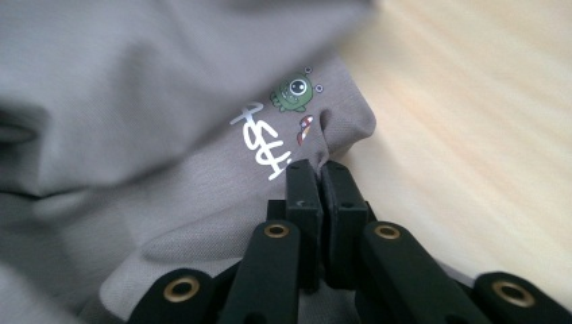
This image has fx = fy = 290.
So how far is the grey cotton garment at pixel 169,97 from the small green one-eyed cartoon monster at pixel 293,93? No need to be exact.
5 centimeters
